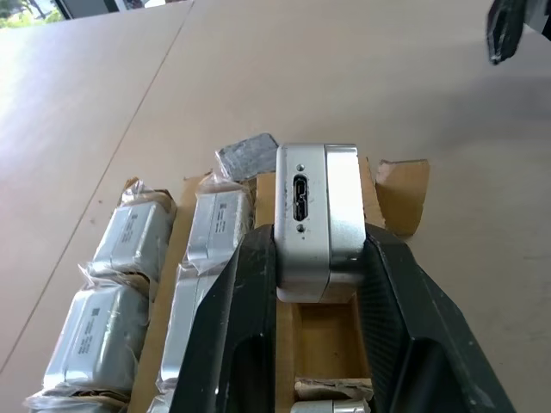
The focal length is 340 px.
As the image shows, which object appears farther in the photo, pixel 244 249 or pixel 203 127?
pixel 203 127

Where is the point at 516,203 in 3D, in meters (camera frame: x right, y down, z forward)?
(0.133, -0.003, 0.187)

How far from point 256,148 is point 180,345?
0.426 ft

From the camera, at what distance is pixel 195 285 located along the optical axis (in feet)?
0.441

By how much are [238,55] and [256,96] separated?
0.284 feet

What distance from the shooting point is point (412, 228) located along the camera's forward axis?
182mm

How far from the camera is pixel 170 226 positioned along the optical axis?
0.584 feet

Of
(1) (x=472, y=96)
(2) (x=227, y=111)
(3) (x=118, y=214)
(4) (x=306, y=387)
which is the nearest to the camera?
(4) (x=306, y=387)

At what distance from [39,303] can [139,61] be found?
0.297 metres

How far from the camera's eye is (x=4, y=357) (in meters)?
0.176

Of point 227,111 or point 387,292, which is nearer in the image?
point 387,292

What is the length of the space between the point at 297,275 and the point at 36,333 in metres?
0.176

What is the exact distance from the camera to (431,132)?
0.234m

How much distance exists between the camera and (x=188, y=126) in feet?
0.942

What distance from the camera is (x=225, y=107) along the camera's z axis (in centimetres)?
29.5

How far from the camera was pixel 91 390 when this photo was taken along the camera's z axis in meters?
0.118

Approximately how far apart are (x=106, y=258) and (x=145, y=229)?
0.021 meters

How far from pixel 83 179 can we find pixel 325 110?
199 mm

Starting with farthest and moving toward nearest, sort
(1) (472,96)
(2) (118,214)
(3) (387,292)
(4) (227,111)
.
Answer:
1. (4) (227,111)
2. (1) (472,96)
3. (2) (118,214)
4. (3) (387,292)

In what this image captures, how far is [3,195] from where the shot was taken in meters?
0.267

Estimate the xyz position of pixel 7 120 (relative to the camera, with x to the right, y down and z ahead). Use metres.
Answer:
(-0.281, -0.091, 0.348)

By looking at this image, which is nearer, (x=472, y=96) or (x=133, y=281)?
(x=133, y=281)

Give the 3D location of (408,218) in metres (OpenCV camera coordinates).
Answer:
(0.068, 0.005, 0.178)
